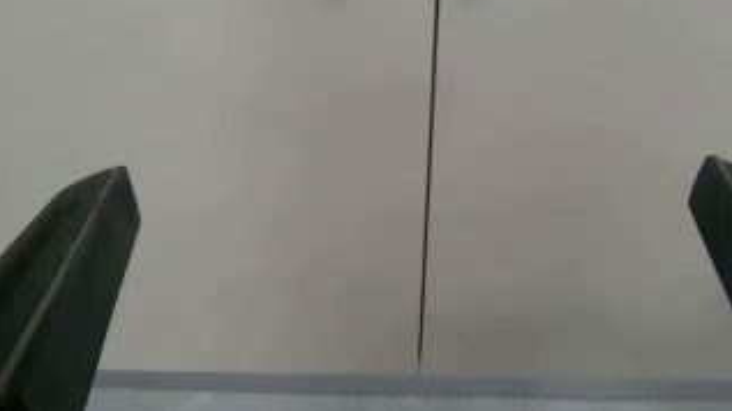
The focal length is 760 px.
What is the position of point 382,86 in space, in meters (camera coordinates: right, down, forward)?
(0.010, -0.077, 0.494)

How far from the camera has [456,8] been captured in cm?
45.6

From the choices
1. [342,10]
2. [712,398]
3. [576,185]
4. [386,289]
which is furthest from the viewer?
[712,398]

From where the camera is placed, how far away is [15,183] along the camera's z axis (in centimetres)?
55.3

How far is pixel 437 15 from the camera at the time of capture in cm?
46.2

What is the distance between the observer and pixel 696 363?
697 millimetres

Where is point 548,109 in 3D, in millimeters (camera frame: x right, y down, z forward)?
(120, -64, 506)

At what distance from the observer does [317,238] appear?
1.940 ft

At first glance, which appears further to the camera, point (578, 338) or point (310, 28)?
point (578, 338)

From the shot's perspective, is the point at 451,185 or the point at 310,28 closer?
the point at 310,28

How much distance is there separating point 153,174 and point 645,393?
22.32 inches

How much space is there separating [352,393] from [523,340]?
0.229m

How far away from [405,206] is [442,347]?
17.8 centimetres

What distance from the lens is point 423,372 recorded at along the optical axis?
2.335 feet

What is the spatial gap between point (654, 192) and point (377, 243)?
8.18 inches

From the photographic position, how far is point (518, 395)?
0.820 m

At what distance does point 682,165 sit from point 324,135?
252 mm

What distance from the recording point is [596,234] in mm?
585

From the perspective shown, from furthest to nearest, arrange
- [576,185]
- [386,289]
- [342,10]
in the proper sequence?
[386,289] > [576,185] > [342,10]

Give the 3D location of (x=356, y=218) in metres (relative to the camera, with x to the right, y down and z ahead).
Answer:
(-0.007, 0.009, 0.575)

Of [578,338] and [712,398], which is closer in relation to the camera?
[578,338]

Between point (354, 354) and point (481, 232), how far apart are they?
0.186 metres

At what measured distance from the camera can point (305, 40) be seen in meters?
0.471
